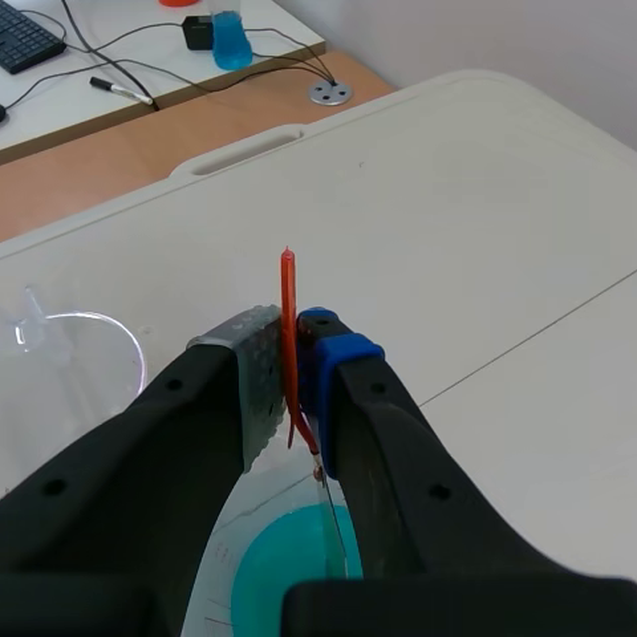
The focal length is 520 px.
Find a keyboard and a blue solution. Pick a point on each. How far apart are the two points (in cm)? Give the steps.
Keyboard: at (3, 32), depth ~ 97.1 cm
Blue solution: at (232, 49), depth ~ 89.7 cm
Gap across the image ~ 45.8 cm
Depth gap = 97.1 - 89.7 = 7.4 cm
Total distance = sqrt(gap across the image**2 + depth gap**2) = sqrt(45.8**2 + 7.4**2) = 46.4 cm
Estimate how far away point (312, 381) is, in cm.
11.4
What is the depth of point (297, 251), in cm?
37.2
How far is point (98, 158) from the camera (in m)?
0.783
